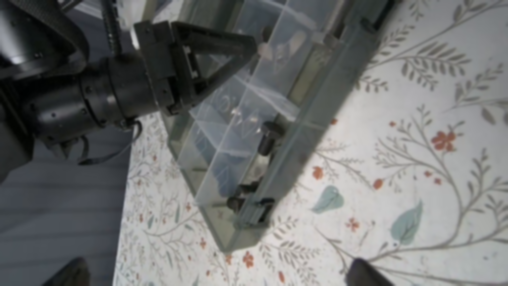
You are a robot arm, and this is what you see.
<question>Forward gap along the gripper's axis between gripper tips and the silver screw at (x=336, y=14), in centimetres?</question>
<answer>18.6 centimetres.</answer>
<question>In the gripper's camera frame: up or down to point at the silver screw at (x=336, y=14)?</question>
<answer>Up.</answer>
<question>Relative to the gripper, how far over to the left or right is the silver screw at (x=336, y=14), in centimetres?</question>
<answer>10.9 centimetres to the right.</answer>
